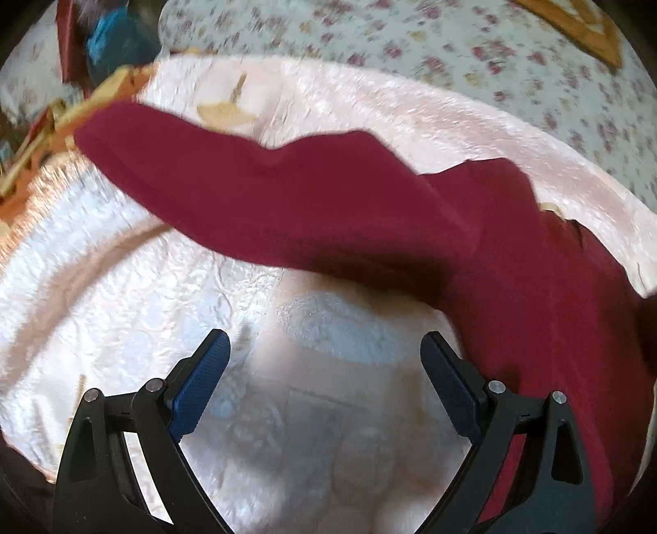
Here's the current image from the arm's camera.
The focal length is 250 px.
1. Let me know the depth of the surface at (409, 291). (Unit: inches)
5.6
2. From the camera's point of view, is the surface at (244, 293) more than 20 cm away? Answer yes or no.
no
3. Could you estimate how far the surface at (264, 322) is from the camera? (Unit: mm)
130
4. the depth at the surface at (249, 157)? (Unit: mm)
194
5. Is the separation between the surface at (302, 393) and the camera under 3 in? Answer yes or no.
no
